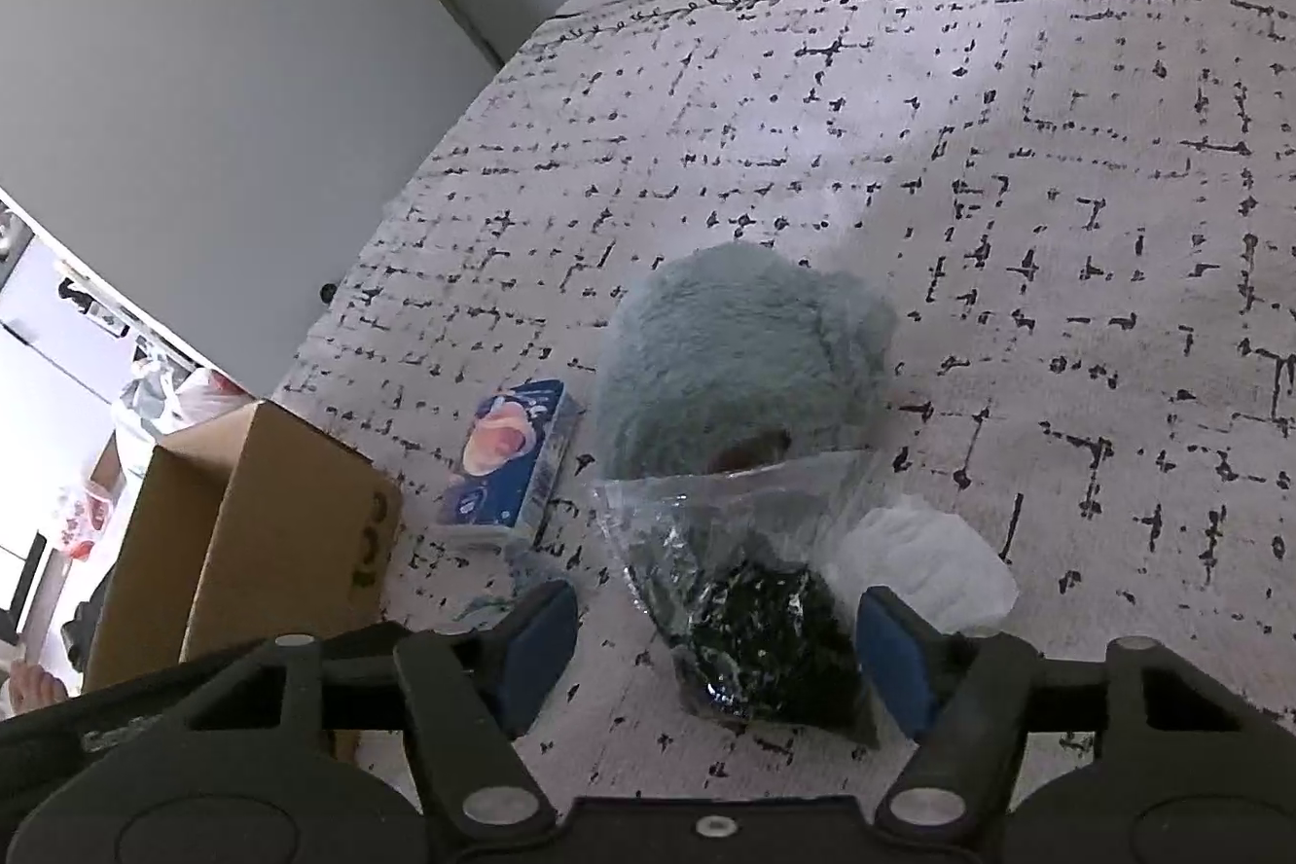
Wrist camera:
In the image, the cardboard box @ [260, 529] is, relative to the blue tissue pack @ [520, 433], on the left.
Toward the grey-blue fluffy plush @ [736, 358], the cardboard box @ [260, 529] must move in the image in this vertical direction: up.
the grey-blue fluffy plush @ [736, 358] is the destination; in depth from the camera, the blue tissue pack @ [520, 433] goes closer
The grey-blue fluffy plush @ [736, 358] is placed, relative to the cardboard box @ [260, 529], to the right in this shot.
